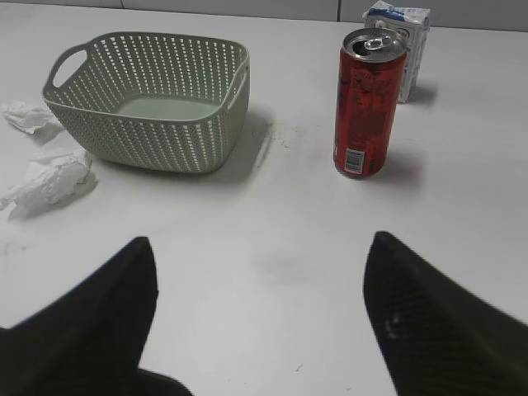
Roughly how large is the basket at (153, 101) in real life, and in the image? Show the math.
Real size ≈ 20.9 cm
Edges: (44, 89), (246, 110)
Apparent size = √((246 − 44)² + (110 − 89)²) = 203 px
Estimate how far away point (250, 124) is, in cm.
50.3
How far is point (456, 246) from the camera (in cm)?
36.4
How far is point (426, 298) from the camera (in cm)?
8.5
